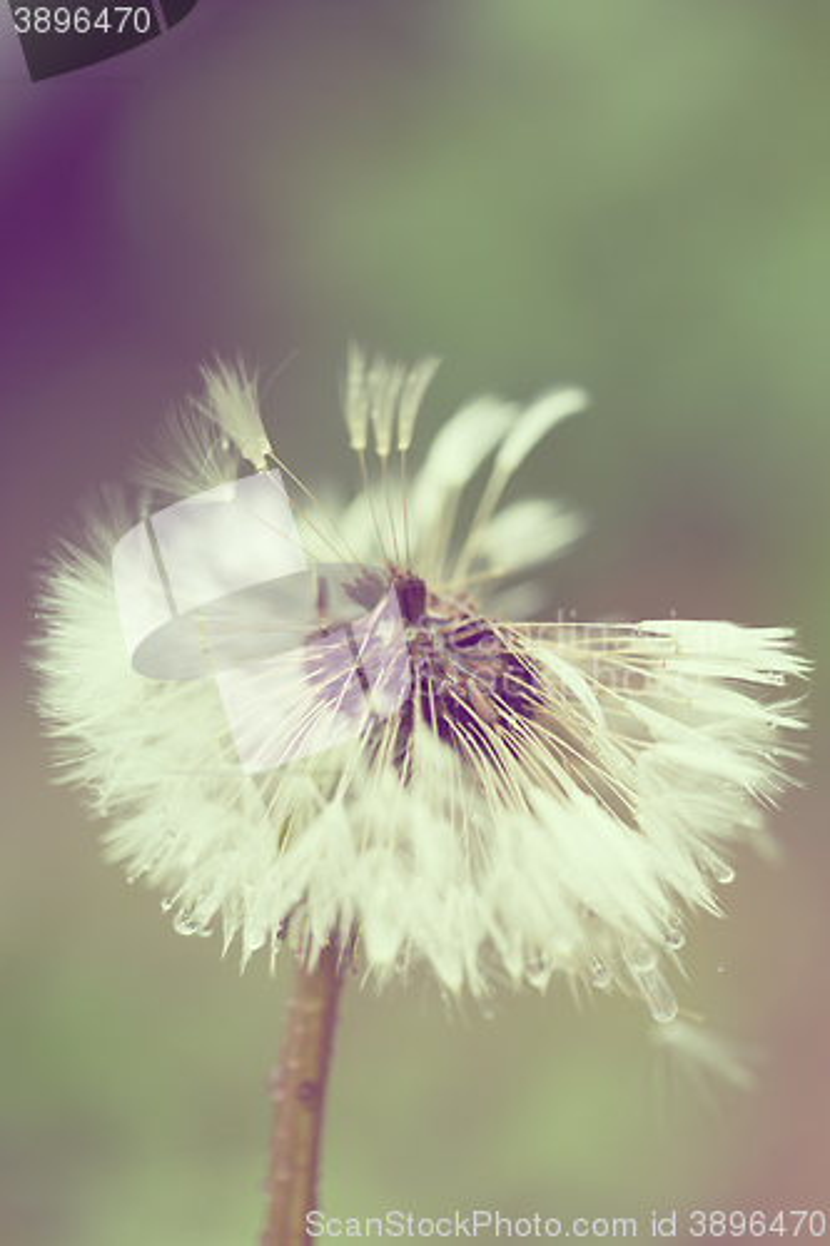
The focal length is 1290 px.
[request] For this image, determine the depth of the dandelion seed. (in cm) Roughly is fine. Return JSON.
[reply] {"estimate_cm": 7}
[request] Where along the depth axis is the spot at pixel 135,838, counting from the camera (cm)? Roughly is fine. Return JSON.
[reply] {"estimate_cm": 7}
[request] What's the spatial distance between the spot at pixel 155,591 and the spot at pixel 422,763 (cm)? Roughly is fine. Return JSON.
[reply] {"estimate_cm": 2}
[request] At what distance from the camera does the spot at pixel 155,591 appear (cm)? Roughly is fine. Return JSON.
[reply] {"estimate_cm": 7}
